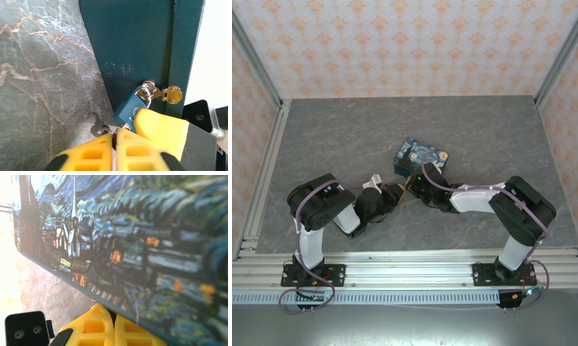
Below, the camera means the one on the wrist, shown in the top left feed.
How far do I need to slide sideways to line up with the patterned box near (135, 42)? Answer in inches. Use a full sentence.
The left/right gap between the gripper fingers and the patterned box near (135, 42) measures 0.5in right.
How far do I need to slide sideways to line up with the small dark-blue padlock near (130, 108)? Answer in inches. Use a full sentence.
The left/right gap between the gripper fingers and the small dark-blue padlock near (130, 108) measures 0.5in right.
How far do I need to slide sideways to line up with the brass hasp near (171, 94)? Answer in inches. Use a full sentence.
The left/right gap between the gripper fingers and the brass hasp near (171, 94) measures 1.8in right.
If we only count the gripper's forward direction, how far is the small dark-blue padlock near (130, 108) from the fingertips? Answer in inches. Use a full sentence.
Moving straight along its axis, the tool tip reaches the level of the small dark-blue padlock near (130, 108) after 0.8in.
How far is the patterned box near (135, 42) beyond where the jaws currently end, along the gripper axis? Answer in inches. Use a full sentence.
The patterned box near (135, 42) lies ahead of the gripper tips, along the gripper axis, by 1.1in.
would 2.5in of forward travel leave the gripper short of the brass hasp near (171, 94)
no
